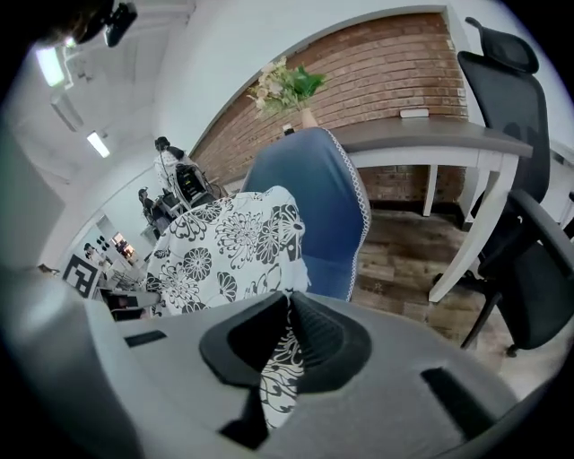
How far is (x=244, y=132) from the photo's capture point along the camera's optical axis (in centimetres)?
152.4

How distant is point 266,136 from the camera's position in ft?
4.382

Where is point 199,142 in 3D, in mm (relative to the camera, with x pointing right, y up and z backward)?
(-1811, 1758, -2219)

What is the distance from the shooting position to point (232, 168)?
1.776m

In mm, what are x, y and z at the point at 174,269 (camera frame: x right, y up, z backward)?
(-189, -70, -182)

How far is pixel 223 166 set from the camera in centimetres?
190.2

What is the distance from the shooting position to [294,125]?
3.687ft

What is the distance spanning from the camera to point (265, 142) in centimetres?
136.2

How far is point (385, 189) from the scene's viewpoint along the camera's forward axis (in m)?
0.915

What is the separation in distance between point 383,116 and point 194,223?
4.197 ft

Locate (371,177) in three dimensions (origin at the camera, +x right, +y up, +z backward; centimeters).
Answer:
(67.7, 40.1, -95.6)

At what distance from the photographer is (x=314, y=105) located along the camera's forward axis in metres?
0.968

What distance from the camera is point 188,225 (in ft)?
0.647

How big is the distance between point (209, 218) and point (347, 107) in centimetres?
129.3
